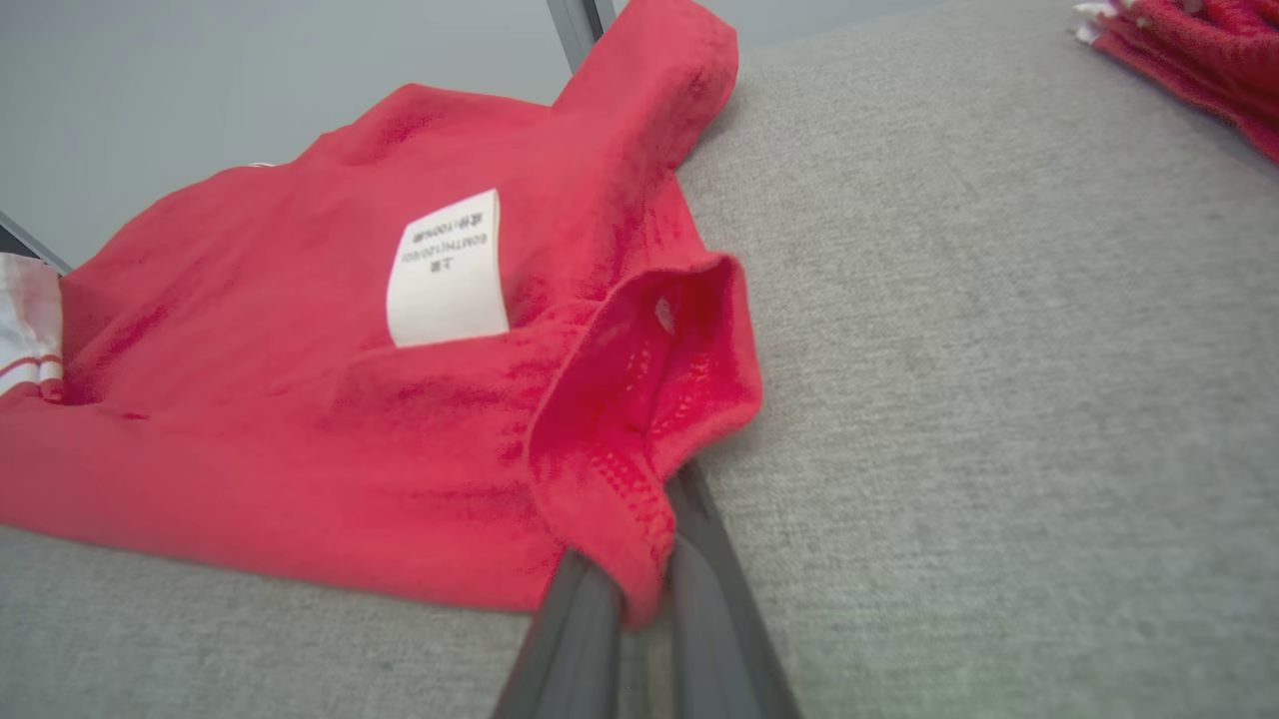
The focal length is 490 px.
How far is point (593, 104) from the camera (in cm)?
20.7
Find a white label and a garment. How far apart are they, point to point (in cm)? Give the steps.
White label: pixel (446, 306), depth ≈ 10.7 cm
Garment: pixel (286, 447), depth ≈ 12.7 cm
Offset in the image plane ≈ 6.0 cm
Depth offset = 12.7 − 10.7 = 2.0 cm
Distance = √(offset in the image plane² + depth offset²) = √(6.0² + 2.0²) = 6.3 cm
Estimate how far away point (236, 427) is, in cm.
14.0
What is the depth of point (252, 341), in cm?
17.9
